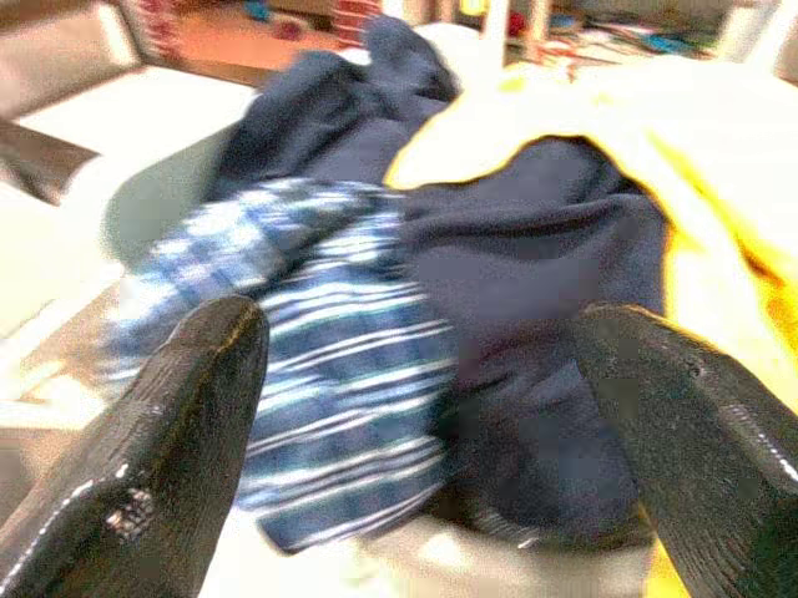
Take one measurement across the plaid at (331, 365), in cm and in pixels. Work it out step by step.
Physical size ≈ 13.8 cm
Edges: (182, 225), (446, 473)
Size in pixels = √((446 - 182)² + (473 - 225)²) = 362 px
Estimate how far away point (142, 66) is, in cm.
101.4
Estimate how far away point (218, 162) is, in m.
0.332
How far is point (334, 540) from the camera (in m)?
0.181
